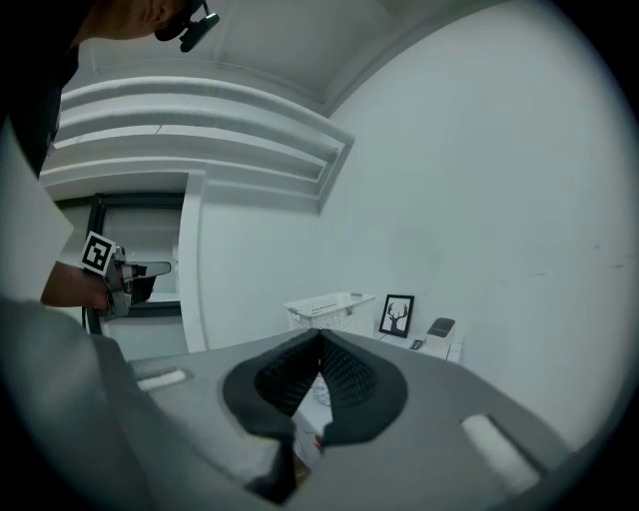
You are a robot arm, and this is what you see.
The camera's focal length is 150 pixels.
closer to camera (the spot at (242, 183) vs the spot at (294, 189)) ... The spot at (242, 183)
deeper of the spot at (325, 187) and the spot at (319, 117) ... The spot at (325, 187)
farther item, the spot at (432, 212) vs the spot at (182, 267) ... The spot at (182, 267)
